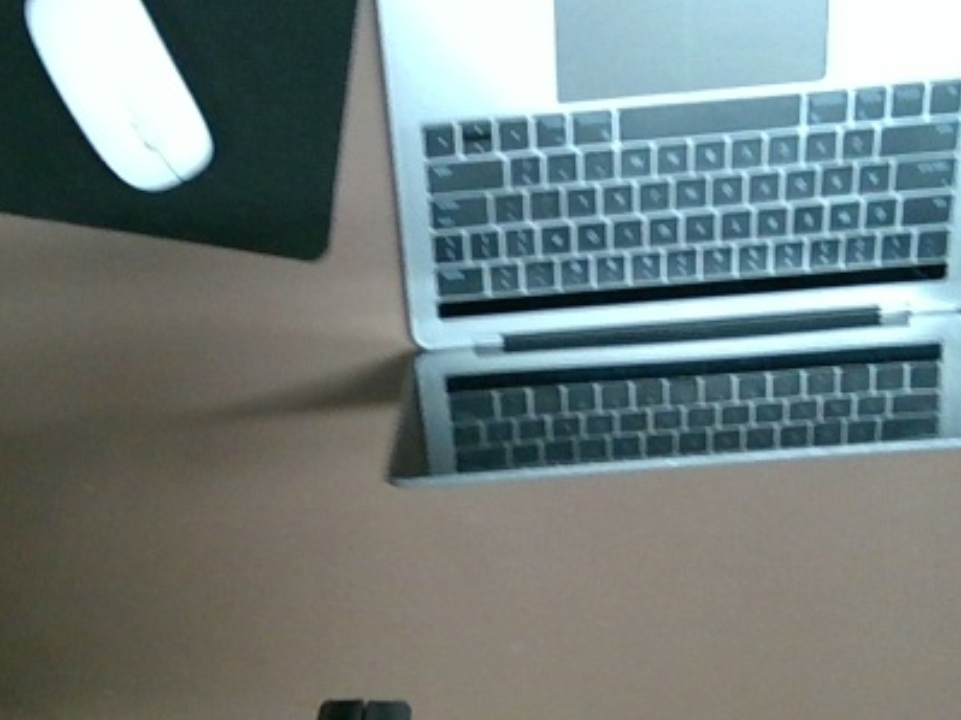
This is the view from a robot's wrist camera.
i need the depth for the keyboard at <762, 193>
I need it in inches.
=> 18.9
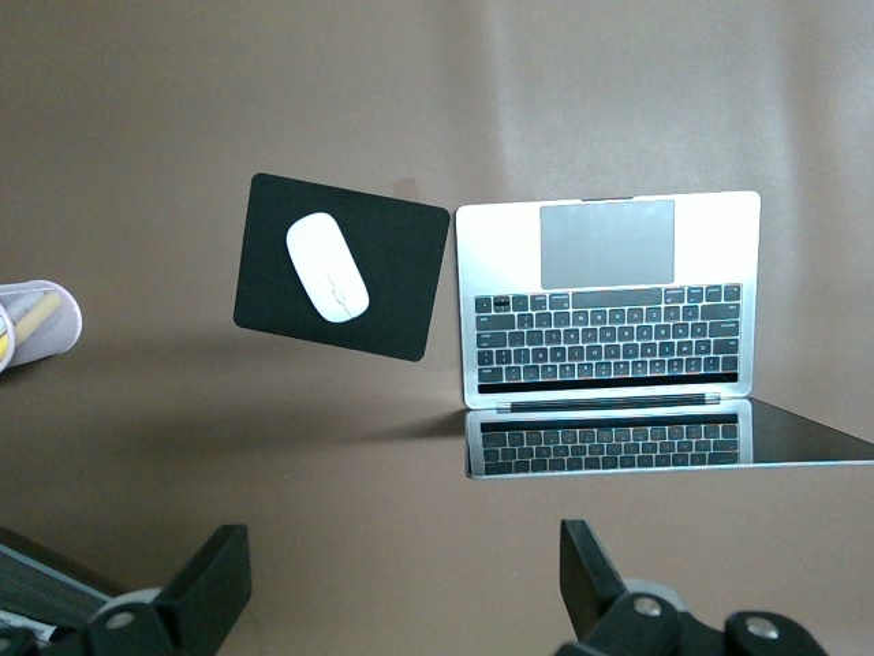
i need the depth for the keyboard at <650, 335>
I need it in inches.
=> 21.4
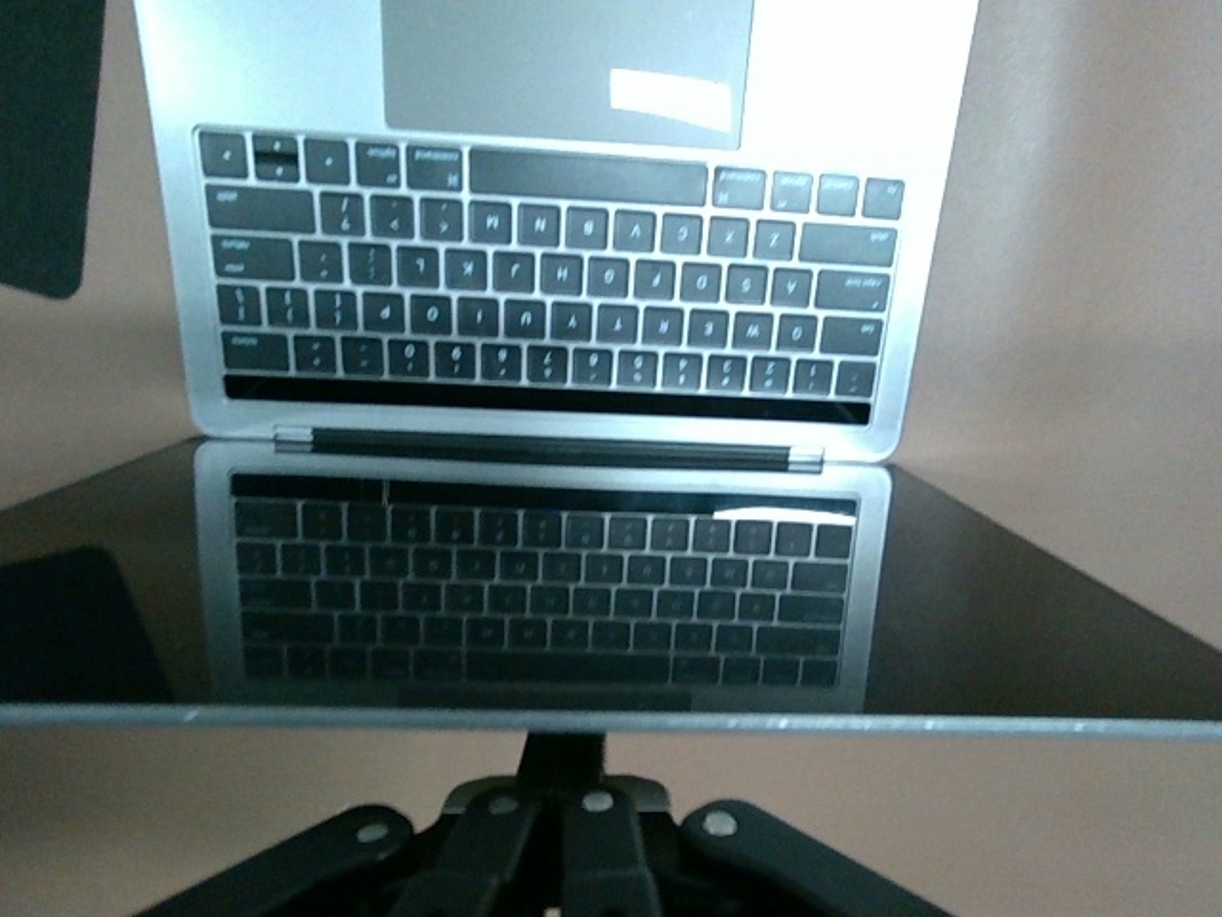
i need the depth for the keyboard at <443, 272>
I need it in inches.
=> 11.5
